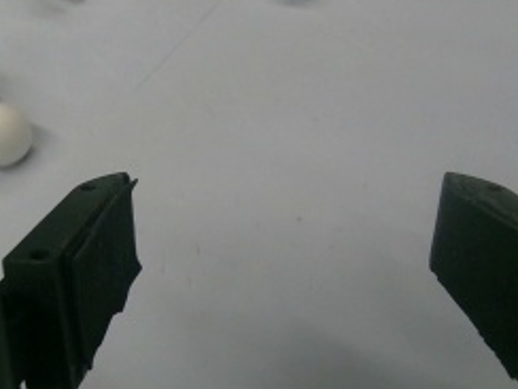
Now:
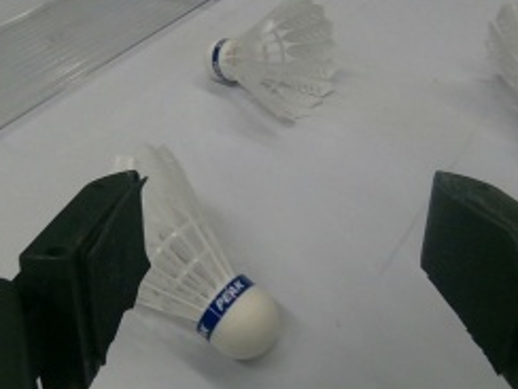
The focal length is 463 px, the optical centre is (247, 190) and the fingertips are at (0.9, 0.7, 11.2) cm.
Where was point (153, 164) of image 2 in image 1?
out of view
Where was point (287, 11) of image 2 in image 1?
out of view
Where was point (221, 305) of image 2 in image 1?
out of view
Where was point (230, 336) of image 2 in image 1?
out of view
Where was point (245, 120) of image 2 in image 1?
[41, 5]
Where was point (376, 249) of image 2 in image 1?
[134, 78]
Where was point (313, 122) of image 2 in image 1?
out of view
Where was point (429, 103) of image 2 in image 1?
out of view
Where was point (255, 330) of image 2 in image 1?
[6, 140]
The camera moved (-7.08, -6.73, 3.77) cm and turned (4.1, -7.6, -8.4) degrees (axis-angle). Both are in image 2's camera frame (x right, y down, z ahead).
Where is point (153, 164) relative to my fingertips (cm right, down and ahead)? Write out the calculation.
In image 1: out of view, so can't triangulate
Depth ≈ 16.7 cm
Right of the camera = (x - centre x) × depth / focal length = (153 - 247) × 16.7 / 463 = -3.4 cm
Down from the camera = (y - centre y) × depth / focal length = (164 - 190) × 16.7 / 463 = -0.9 cm
From the fingertips = (right, down, depth) - fingertips = (-3.4, -0.9, 16.7) - (0.9, 0.7, 11.2) = (-4.3, -1.6, 5.5) cm
If I closed now, would that point be between the fingertips? no
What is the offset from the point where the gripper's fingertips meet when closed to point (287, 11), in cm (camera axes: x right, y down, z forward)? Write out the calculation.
In image 1: out of view, so can't triangulate
Depth ≈ 24.0 cm
Right of the camera = (x - centre x) × depth / focal length = (287 - 247) × 24.0 / 463 = 2.1 cm
Down from the camera = (y - centre y) × depth / focal length = (11 - 190) × 24.0 / 463 = -9.3 cm
From the fingertips = (right, down, depth) - fingertips = (2.1, -9.3, 24.0) - (0.9, 0.7, 11.2) = (1.2, -10.0, 12.8) cm
If I closed now, would that point be between the fingertips? no
